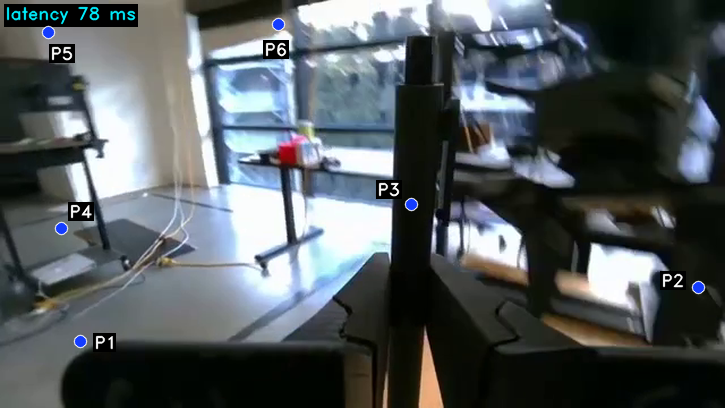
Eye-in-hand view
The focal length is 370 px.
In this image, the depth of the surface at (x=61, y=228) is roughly 3.58 metres.
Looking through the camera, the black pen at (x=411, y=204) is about 0.09 metres away.
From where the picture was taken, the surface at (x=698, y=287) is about 0.19 metres away.
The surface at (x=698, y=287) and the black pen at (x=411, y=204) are 0.20 metres apart.
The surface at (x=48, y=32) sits 3.71 metres from the camera.
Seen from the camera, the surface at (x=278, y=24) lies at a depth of 3.94 metres.
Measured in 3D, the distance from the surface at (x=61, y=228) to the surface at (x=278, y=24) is 3.02 metres.
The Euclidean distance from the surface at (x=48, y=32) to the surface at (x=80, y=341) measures 3.49 metres.
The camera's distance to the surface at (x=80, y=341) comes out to 1.99 metres.
